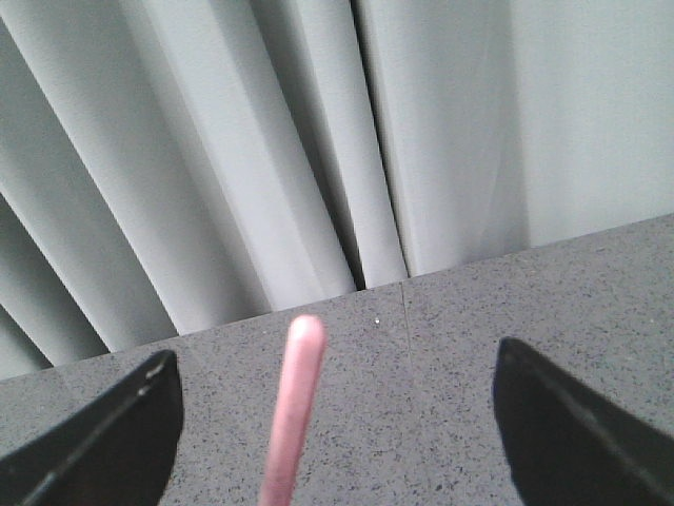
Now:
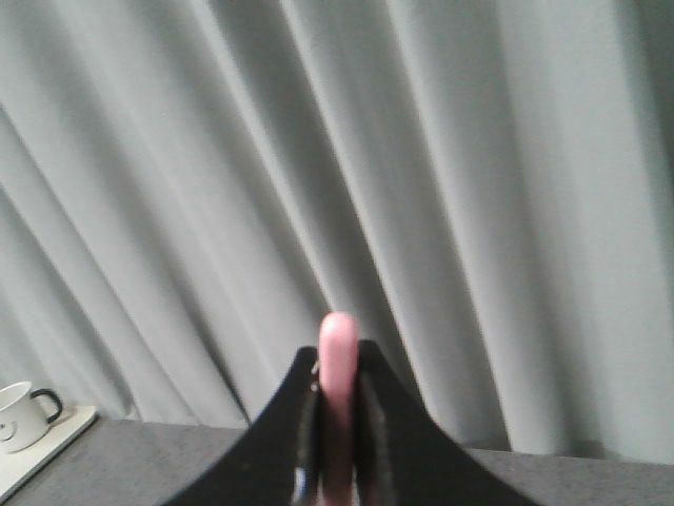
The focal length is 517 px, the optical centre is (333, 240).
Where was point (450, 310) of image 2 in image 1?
[83, 193]
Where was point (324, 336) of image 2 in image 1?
moved
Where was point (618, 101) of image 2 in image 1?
out of view
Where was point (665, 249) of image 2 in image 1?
[244, 68]
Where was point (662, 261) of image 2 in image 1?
[246, 83]
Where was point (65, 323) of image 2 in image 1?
out of view
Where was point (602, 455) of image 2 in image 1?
[268, 314]
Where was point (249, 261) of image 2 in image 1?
out of view
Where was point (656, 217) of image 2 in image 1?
[225, 32]
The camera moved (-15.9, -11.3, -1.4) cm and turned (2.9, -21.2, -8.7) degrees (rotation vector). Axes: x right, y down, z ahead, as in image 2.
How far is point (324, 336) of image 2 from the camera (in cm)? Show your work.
Match in image 1: it moved, so can't triangulate
Depth by eye ≈ 9.8 cm
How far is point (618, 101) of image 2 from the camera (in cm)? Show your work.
Match in image 1: out of view, so can't triangulate
Depth by eye ≈ 37.9 cm
